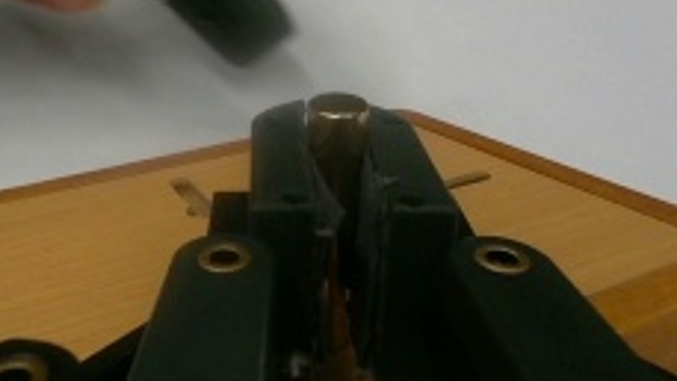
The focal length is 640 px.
<question>Estimate the camera's range to the spot at (x=326, y=54). Use cm.</question>
<answer>It's roughly 26.0 cm from the lens.</answer>
<question>is the camera less than 45 cm away from the spot at (x=663, y=155)</question>
<answer>Yes</answer>
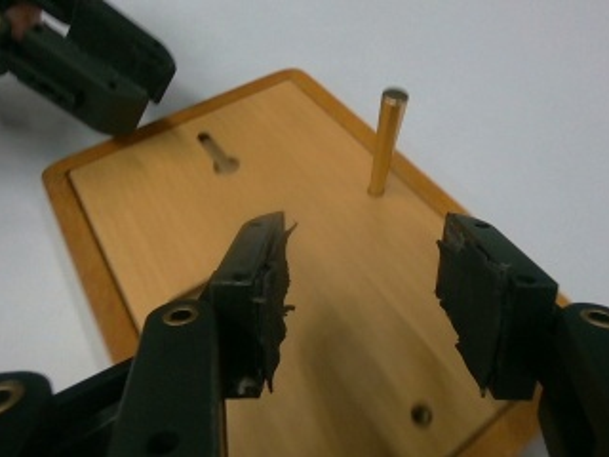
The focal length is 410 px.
<question>Estimate the camera's range to the spot at (x=431, y=324). Use cm.</question>
<answer>It's roughly 12.0 cm from the lens.</answer>
<question>is the camera less than 40 cm away from the spot at (x=476, y=168)</question>
<answer>Yes</answer>
